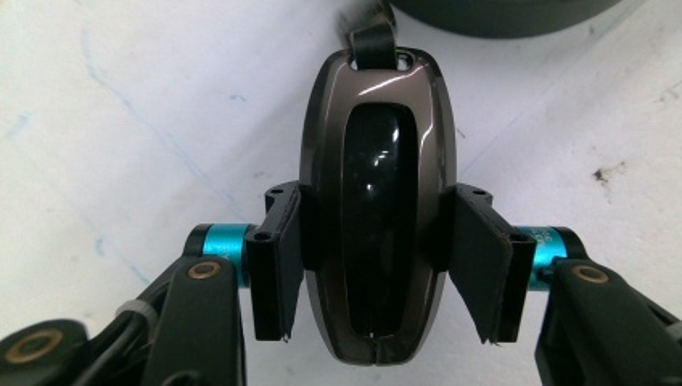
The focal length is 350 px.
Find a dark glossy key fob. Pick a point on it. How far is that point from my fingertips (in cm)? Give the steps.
Where the fingertips would meet: pixel (370, 216), depth ≈ 11.4 cm
Dark glossy key fob: pixel (377, 153), depth ≈ 7.5 cm
Ahead = object depth - fingertip depth = 7.5 - 11.4 = -3.9 cm
Right of the fingertips ≈ -0.2 cm
Down from the fingertips ≈ -1.6 cm
Total distance = √(ahead² + right² + down²) = √((-3.9)² + (-0.2)² + (-1.6)²) = 4.2 cm
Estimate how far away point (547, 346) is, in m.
0.07
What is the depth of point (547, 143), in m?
0.14
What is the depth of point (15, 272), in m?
0.16
